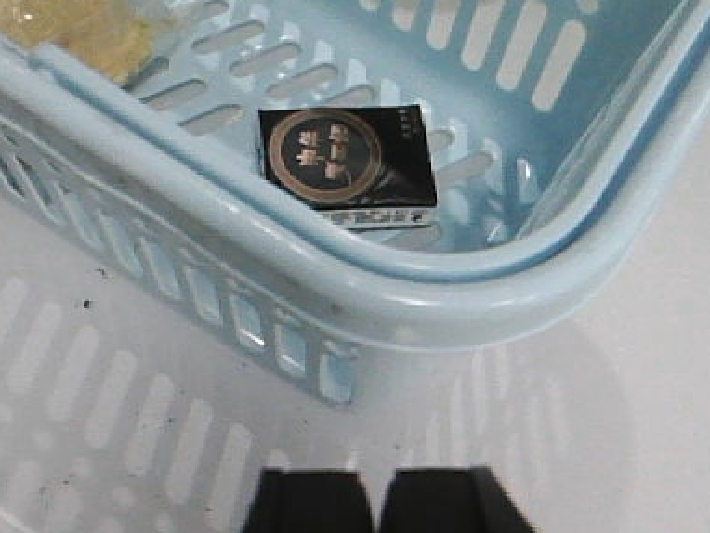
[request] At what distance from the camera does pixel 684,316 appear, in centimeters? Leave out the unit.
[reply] 41.4
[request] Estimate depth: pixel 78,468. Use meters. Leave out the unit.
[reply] 0.357
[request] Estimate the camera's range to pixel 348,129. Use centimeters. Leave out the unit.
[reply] 40.0
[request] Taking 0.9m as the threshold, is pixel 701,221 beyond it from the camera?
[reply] No
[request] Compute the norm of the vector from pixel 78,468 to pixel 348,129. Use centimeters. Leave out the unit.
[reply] 17.9
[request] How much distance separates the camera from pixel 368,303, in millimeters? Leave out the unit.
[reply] 197
